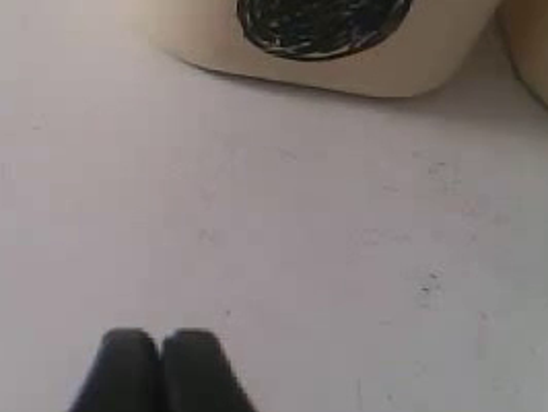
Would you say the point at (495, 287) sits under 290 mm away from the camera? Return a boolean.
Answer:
False
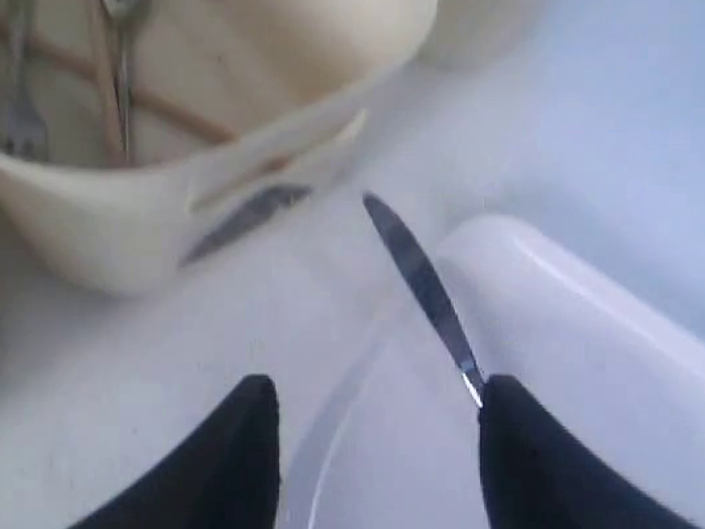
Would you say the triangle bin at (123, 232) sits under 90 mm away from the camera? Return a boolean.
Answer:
False
